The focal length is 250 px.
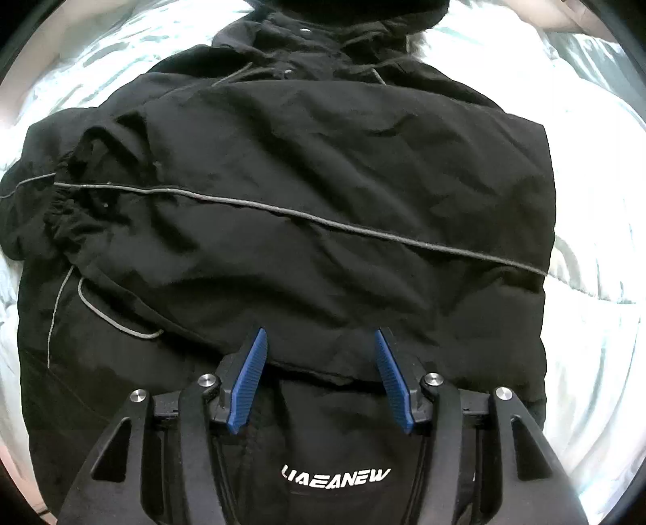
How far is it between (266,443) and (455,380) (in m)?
0.122

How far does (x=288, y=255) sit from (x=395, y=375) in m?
0.088

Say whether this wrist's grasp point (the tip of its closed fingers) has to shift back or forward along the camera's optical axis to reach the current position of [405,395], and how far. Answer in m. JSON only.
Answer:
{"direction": "back", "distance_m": 0.061}

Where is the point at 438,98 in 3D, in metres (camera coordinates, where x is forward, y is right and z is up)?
(0.151, 0.094, 0.140)

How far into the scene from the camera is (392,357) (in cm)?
8.9

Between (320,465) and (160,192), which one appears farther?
(160,192)

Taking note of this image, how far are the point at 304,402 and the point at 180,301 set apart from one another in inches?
3.70

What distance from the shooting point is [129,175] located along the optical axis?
14.3 centimetres

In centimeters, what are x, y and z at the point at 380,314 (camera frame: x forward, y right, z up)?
(14.3, 3.4, -2.6)

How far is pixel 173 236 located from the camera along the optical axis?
135 millimetres

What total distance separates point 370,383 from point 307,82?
0.705ft

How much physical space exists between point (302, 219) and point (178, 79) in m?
0.204

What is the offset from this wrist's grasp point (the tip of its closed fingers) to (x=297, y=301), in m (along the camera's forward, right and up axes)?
(0.007, -0.015, 0.019)

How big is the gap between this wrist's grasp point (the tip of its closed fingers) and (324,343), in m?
0.009

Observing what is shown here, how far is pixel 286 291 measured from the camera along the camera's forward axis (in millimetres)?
135

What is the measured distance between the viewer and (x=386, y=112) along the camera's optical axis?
15.2 cm

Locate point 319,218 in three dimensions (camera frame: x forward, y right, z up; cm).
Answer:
(14.7, -0.2, 3.1)

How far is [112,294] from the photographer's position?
0.125 metres

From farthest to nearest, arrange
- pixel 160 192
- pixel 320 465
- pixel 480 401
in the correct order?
pixel 160 192 > pixel 320 465 > pixel 480 401

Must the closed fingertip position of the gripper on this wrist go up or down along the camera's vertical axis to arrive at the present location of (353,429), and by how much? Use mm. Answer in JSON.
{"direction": "down", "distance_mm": 58}

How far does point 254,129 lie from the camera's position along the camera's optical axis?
0.497 ft

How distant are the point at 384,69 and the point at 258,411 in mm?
286

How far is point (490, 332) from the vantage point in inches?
5.24

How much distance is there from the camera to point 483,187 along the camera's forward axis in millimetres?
146

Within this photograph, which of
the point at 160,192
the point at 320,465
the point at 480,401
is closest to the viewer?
the point at 480,401

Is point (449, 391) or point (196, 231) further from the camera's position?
point (196, 231)

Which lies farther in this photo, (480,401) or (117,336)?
(117,336)
